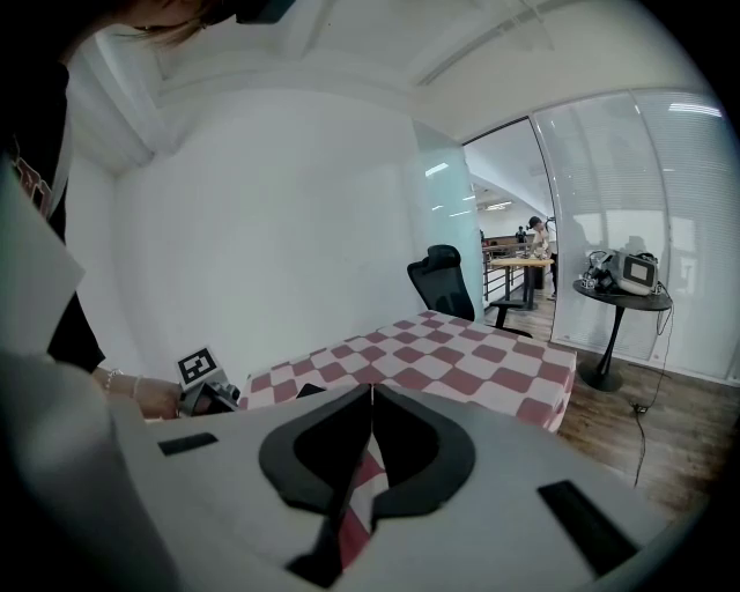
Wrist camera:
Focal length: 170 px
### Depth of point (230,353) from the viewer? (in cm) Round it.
Roughly 91 cm.

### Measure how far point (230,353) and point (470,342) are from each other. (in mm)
Roughly 1288 mm.

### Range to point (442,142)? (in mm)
Roughly 1422 mm.

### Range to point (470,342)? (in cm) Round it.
Roughly 49 cm.

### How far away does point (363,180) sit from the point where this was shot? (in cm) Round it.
Roughly 117 cm.

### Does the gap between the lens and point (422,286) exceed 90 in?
No.

